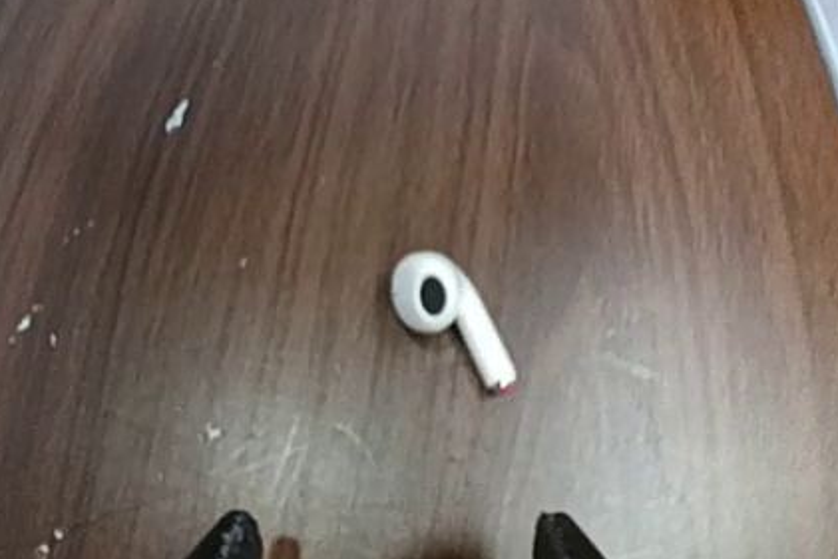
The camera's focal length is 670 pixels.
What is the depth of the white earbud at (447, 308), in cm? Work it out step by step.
Real size ≈ 2.8 cm
Edge pixels: (396, 268), (508, 355)
Apparent size = √((508 - 396)² + (355 - 268)²) = 142 px
Depth = focal length · real size / apparent size = 670 · 2.8 / 142 = 13.2 cm
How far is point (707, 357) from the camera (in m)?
0.13
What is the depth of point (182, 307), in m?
0.13
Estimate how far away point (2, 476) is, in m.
0.11
